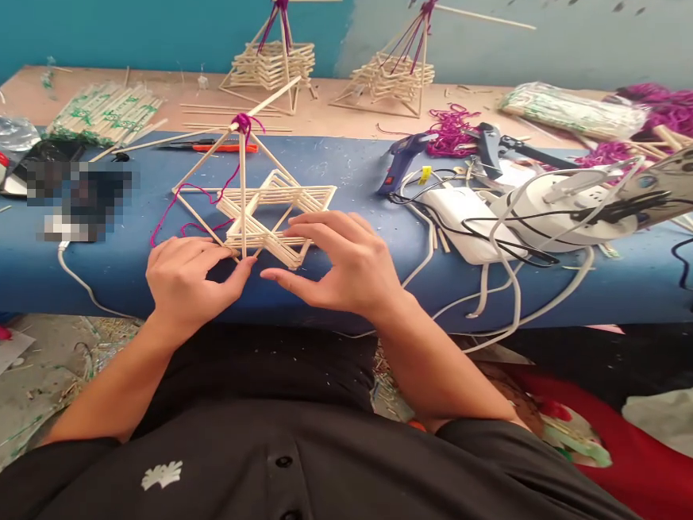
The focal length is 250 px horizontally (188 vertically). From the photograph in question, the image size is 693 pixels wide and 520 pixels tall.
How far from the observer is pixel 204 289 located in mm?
223

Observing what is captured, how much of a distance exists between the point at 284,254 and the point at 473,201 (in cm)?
29.8

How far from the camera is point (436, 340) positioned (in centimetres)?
31.2

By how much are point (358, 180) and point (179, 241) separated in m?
0.311

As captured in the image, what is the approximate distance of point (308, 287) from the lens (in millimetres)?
240

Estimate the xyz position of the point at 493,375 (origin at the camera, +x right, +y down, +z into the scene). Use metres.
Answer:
(0.448, 0.512, 1.100)

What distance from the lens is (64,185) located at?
244 millimetres

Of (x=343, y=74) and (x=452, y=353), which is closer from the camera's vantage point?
(x=452, y=353)

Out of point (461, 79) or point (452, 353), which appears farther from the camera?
point (461, 79)

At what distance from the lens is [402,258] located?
378mm

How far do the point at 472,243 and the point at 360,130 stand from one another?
34.4cm

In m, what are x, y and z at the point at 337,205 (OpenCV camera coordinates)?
(-0.015, -0.105, 0.392)

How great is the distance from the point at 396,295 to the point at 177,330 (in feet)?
0.741

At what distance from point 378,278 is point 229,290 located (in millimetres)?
145

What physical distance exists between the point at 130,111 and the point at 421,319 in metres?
0.616

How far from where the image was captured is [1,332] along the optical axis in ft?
1.974

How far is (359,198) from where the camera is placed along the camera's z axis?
0.413 metres

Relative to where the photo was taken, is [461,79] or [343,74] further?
[461,79]

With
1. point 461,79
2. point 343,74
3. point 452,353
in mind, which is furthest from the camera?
point 461,79

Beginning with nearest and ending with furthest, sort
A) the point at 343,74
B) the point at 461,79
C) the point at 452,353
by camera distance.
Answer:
the point at 452,353 → the point at 343,74 → the point at 461,79

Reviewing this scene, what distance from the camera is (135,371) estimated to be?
224 millimetres

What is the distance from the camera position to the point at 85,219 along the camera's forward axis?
24.3cm

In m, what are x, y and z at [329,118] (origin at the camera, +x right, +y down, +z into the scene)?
(-0.034, -0.368, 0.515)
